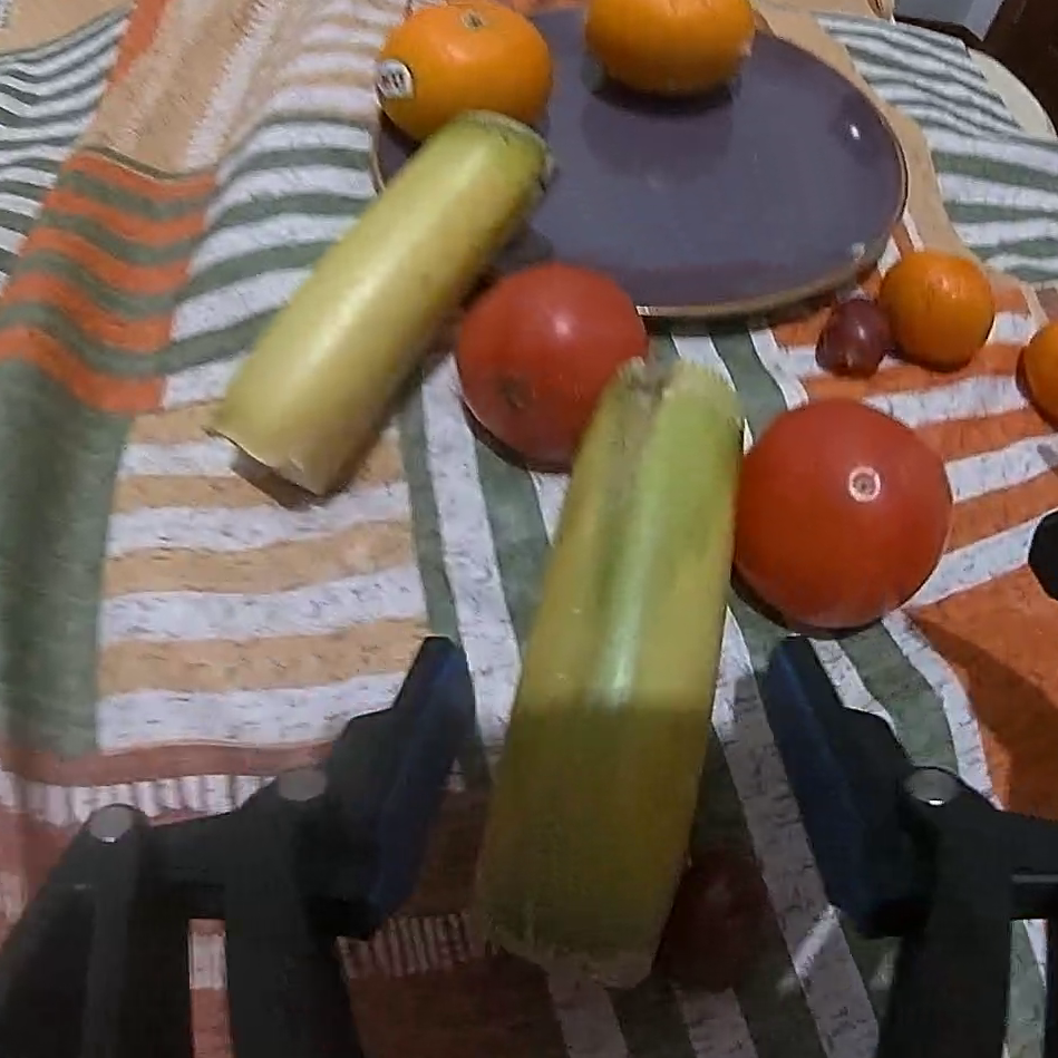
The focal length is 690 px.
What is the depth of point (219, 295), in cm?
17.6
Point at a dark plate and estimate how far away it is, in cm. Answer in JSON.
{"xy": [744, 199], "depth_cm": 22.2}
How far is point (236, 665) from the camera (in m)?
0.13
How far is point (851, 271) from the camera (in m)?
0.19
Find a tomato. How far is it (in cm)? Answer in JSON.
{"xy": [843, 506], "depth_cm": 12.7}
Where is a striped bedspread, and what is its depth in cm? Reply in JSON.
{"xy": [200, 622], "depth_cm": 13.0}
